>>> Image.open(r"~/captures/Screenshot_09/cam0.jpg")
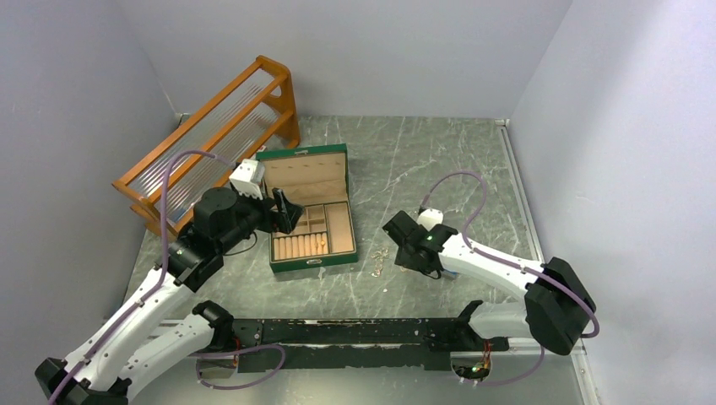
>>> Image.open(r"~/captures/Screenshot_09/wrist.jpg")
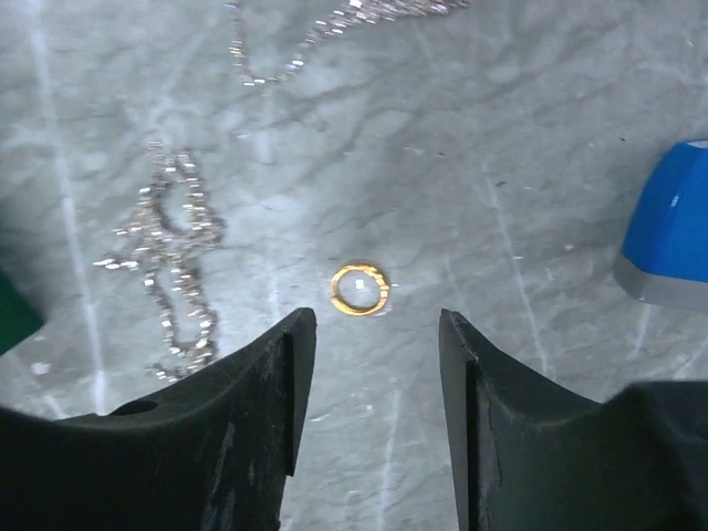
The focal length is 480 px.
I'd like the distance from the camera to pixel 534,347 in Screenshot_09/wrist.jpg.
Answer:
18.2 centimeters
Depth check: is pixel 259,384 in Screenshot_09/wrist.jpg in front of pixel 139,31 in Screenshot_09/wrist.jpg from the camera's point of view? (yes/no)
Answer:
yes
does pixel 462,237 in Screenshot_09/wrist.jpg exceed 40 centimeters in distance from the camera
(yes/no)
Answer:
no
